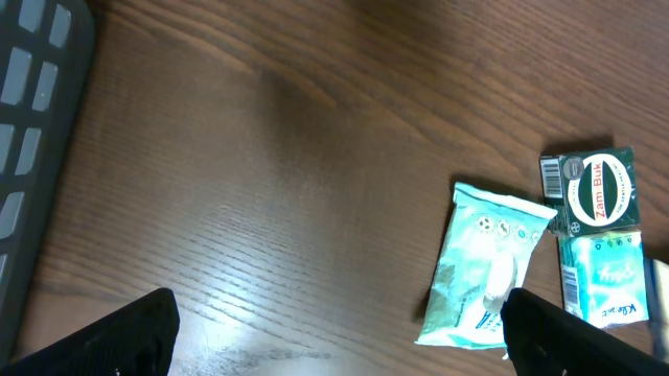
Seen from the camera, to align the gripper with the barcode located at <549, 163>, should I move the barcode left or right?
Left
Which direction, right or left, in the camera's frame, would you tell someone to slide the pale green packet located at <498, 225> so it sits level with the gripper side to side?
Left
If the picture loses rows of pixels from its bottom, does the pale green packet located at <498, 225> outlast the barcode?
No
To put the barcode at the image centre by turning the camera, should the camera turn left or right?
Right
Suppose the photo fades out column by column, beginning on the left. Is the pale green packet located at <498, 225> gone before the middle of the picture?
No
